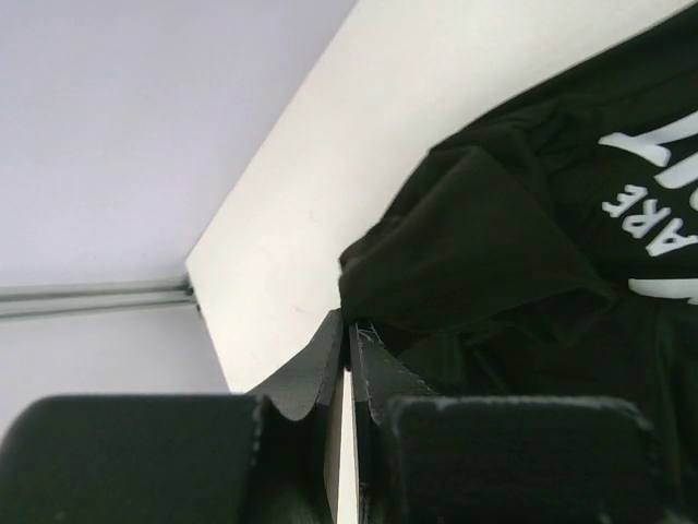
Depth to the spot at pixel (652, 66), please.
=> ~214 millimeters
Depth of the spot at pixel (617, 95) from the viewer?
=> ~223 millimeters
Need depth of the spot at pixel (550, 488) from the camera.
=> ~30 millimeters
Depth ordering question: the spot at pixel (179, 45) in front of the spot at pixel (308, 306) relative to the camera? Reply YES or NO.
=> YES
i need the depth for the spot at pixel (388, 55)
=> ~338 millimeters
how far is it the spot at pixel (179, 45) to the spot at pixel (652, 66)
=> ~318 millimeters
